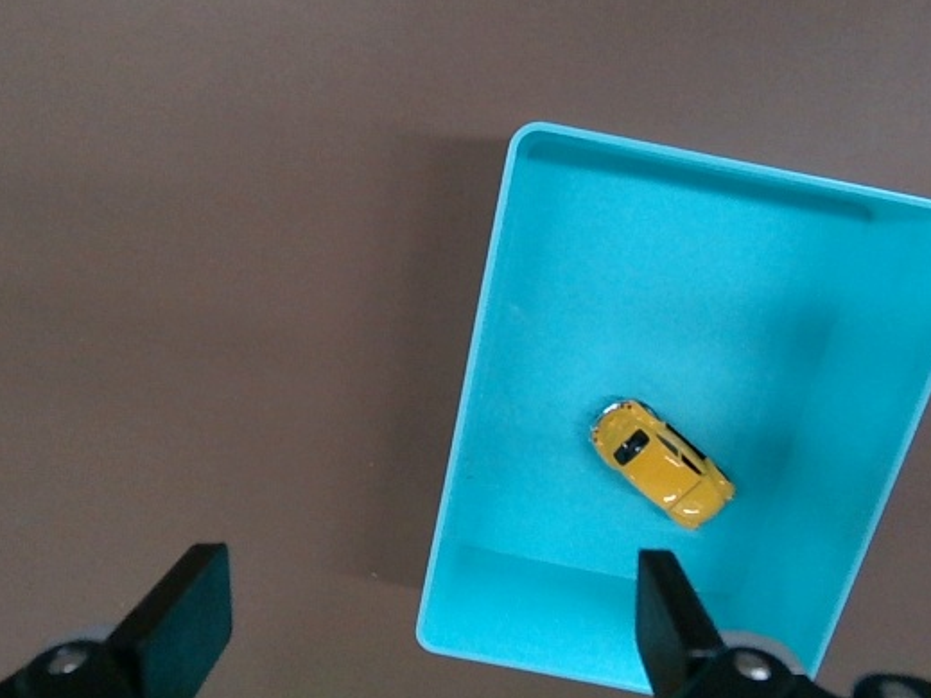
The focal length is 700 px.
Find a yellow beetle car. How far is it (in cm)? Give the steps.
Pixel: (637, 444)
Opposite edges: (601, 413), (717, 510)
Size in the image = √((717 − 601)² + (510 − 413)²) = 151 px
True size ≈ 10.2 cm
Depth = focal length × true size / size in the image = 700 × 10.2 / 151 = 47.3 cm
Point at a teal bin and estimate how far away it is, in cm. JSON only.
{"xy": [777, 307], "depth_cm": 45.7}
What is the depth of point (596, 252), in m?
0.454
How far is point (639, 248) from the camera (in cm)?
45.2
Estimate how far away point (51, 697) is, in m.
0.098
